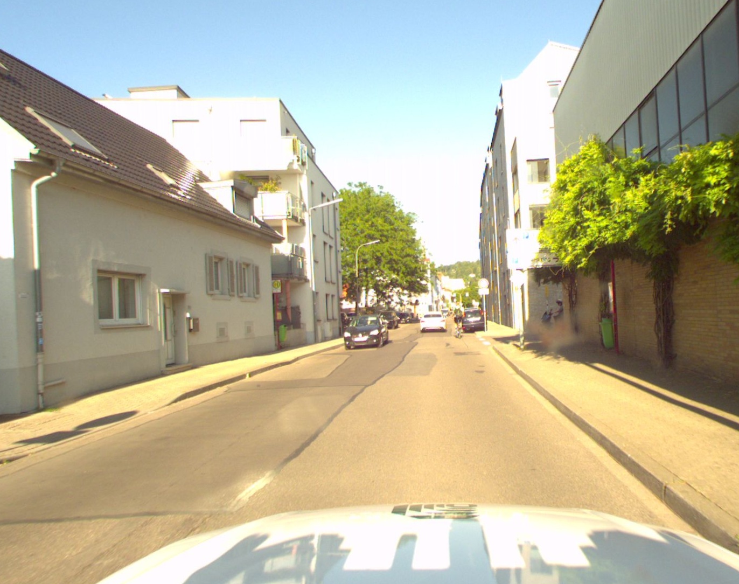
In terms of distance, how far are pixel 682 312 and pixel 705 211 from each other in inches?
150

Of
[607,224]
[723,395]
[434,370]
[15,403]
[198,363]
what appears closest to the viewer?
[723,395]

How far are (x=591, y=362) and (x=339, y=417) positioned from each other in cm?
648

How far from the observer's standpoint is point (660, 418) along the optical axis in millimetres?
5887

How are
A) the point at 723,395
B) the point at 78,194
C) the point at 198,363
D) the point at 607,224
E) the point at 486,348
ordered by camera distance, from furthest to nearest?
the point at 486,348
the point at 198,363
the point at 78,194
the point at 607,224
the point at 723,395

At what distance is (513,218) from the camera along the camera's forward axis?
32204 millimetres

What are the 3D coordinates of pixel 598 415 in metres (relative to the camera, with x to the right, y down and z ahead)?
(2.98, 1.58, 6.45)

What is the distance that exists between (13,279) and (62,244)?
137 cm

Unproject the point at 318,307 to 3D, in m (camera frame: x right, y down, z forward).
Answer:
(-2.72, 0.87, 29.78)

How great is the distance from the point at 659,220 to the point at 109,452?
8.24 metres

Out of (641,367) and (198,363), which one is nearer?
(641,367)

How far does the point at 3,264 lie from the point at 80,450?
4.20m

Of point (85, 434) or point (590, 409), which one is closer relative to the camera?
point (590, 409)

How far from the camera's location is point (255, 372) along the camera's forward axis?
15276 mm

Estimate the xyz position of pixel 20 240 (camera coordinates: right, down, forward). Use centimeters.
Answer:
(-623, -90, 1025)

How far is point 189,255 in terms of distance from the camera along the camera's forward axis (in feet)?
52.8

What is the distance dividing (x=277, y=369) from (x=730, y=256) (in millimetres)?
13213

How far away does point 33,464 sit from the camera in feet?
23.8

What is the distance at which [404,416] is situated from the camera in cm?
797

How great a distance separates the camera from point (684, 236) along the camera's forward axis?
777 centimetres

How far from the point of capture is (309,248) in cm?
2815

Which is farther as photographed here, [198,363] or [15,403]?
[198,363]

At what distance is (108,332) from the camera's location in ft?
41.6
